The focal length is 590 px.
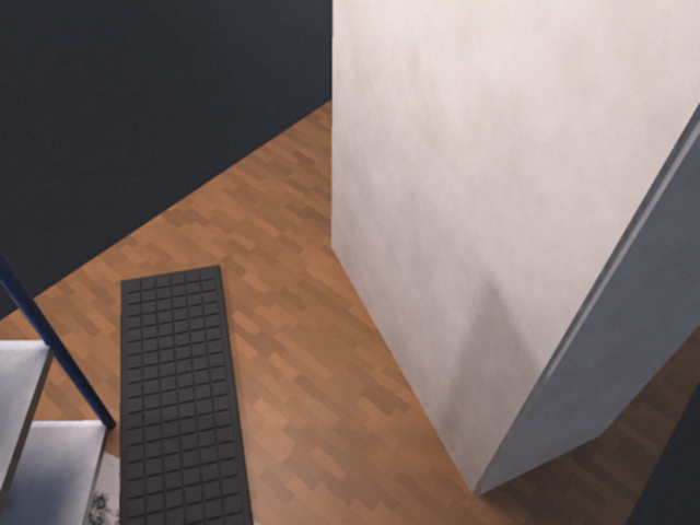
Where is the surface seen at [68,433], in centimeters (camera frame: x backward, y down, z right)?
(-64.3, 18.8, -30.9)

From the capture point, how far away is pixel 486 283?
45.5 cm

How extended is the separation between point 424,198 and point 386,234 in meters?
0.119

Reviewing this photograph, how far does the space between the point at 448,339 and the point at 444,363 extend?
40 millimetres

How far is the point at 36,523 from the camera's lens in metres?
0.585

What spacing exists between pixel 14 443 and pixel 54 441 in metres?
0.191

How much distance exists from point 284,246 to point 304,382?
21.7 cm

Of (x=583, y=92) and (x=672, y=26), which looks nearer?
(x=672, y=26)

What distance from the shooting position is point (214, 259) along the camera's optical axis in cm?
82.0

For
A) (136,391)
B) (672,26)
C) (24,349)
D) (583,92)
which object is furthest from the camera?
(136,391)

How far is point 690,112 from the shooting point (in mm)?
247

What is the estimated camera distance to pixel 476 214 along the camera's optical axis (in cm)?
43.6

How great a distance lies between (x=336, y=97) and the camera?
0.633 metres

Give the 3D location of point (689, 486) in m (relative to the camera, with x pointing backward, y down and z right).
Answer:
(-1.477, 0.564, 0.856)

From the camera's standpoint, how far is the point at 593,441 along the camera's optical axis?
668 mm

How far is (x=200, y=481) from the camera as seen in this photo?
0.613 meters

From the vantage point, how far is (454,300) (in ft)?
1.697

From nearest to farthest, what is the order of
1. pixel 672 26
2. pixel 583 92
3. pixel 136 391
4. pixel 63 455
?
pixel 672 26
pixel 583 92
pixel 63 455
pixel 136 391

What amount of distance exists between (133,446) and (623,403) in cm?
51.6

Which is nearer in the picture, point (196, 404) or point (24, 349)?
point (24, 349)

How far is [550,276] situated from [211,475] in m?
0.423

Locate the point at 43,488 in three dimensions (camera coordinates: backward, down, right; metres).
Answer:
(-0.606, 0.234, -0.317)
